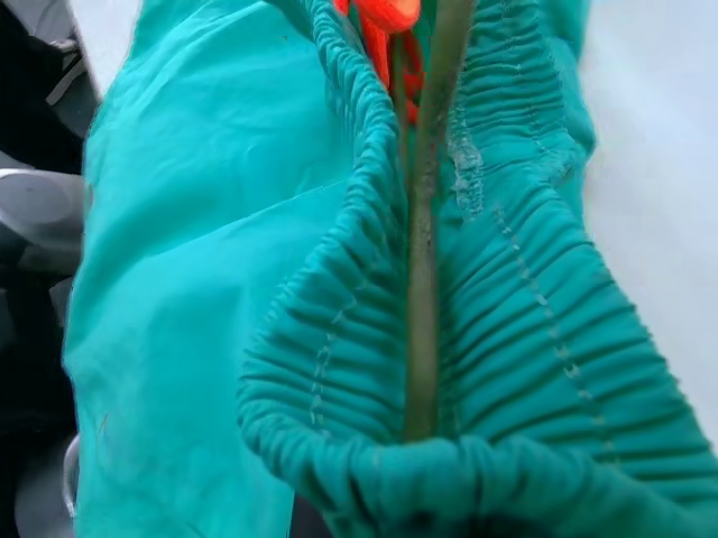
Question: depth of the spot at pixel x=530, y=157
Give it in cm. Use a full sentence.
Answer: The spot at pixel x=530, y=157 sits 12.1 cm from the camera.

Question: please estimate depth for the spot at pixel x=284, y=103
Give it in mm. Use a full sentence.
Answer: The depth of the spot at pixel x=284, y=103 is 149 mm.

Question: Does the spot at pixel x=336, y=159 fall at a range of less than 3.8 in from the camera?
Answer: no

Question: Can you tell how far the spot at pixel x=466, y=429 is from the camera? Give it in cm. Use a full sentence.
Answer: Relative to the camera, the spot at pixel x=466, y=429 sits at a depth of 8.0 cm.

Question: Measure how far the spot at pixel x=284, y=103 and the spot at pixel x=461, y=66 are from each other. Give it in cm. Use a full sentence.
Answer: In the real scene, the spot at pixel x=284, y=103 and the spot at pixel x=461, y=66 are separated by 6.1 cm, point to point.

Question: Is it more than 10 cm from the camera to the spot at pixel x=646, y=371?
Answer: no

